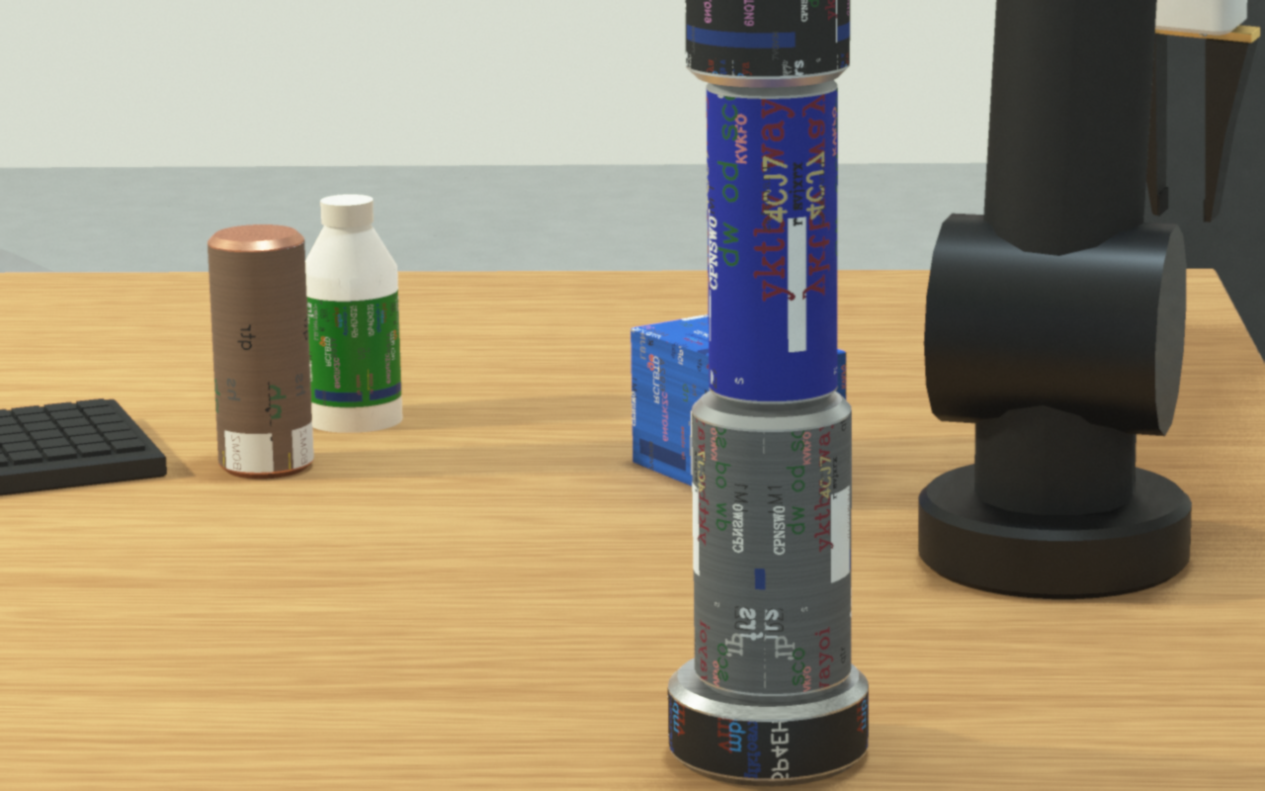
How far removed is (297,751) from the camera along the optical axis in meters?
1.398

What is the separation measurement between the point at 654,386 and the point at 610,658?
30.8cm

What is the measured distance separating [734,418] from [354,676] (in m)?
0.266

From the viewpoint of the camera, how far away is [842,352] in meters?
1.740

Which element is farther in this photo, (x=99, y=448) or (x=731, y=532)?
(x=99, y=448)

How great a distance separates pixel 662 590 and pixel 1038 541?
0.608 feet

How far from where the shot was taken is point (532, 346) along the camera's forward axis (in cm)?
208.1

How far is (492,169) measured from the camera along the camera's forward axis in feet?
21.138

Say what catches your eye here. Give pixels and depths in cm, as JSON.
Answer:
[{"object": "can", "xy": [772, 549], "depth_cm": 132.6}]

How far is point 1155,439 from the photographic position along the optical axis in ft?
6.069

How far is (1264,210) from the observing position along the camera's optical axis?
320.3 centimetres

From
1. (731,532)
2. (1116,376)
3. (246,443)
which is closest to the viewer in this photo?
(731,532)

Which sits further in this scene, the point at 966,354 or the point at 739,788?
the point at 966,354

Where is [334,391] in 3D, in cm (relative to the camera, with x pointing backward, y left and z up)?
(-188.4, 17.2, 0.3)

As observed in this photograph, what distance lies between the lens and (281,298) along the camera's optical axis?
177.4 cm

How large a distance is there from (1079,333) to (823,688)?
28.8cm

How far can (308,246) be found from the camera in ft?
18.955

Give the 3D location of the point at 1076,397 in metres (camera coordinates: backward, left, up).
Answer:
(-1.569, -0.214, -0.001)
